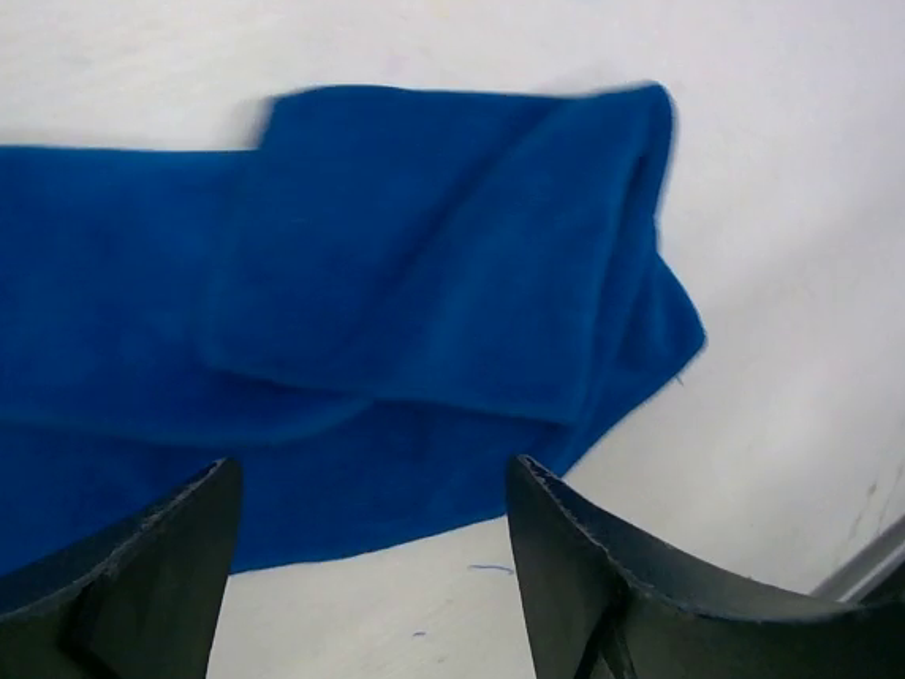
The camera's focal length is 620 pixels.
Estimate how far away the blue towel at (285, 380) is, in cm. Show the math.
Physical span ~ 16.2 cm
Endpoints: (255, 149), (309, 559)
Span in the image = sqrt((309 - 255)**2 + (559 - 149)**2) = 414 px
Distance = focal length * physical span / span in the image = 620 * 16.2 / 414 = 24.3 cm
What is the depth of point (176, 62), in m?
0.23
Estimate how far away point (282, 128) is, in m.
0.22
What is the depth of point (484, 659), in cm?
29.2
